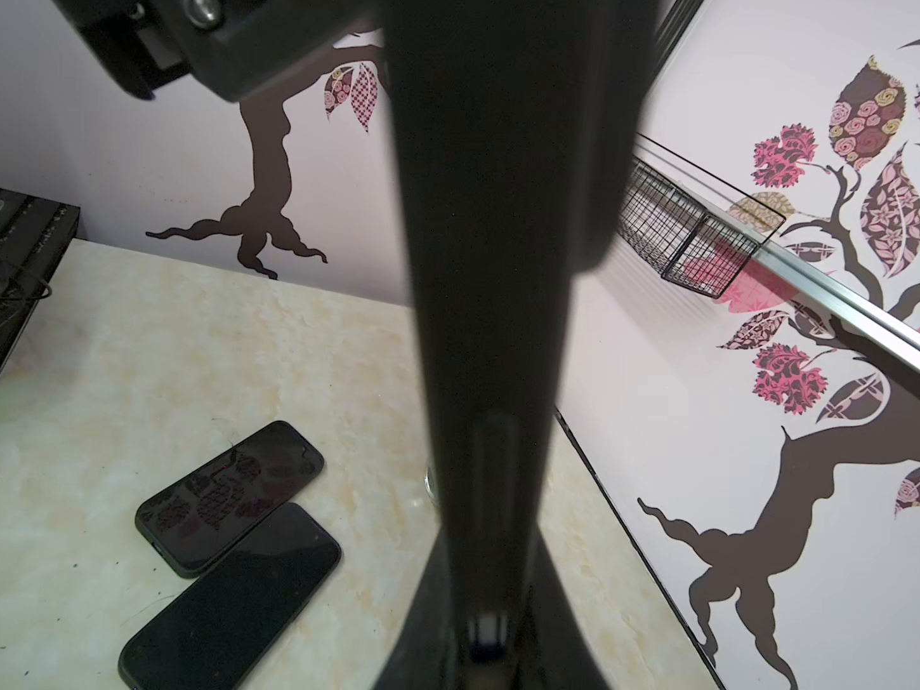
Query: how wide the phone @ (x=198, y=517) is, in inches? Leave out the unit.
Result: 2.8
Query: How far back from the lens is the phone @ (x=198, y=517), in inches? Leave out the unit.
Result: 14.1
